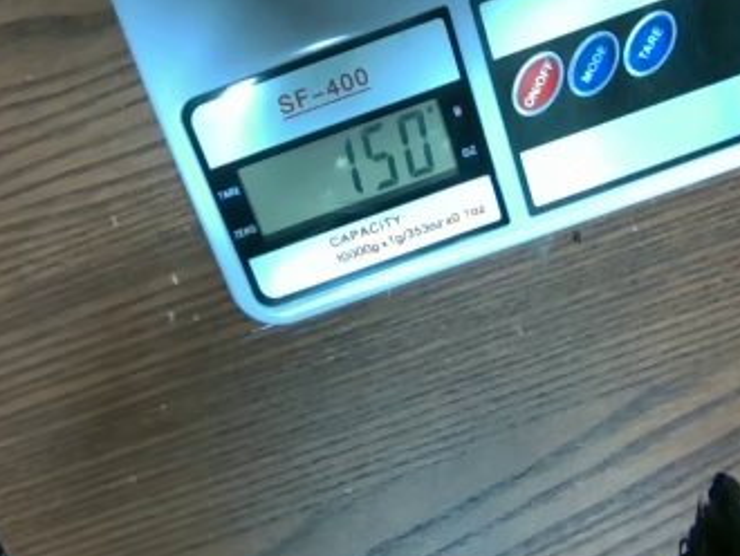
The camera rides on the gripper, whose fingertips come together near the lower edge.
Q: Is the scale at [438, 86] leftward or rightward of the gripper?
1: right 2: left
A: 1
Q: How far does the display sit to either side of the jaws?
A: Right 0.008m.
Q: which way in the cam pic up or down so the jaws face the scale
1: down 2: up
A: 2
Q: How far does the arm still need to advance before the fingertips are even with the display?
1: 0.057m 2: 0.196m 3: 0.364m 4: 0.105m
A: 4
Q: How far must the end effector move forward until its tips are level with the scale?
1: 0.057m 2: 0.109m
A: 2
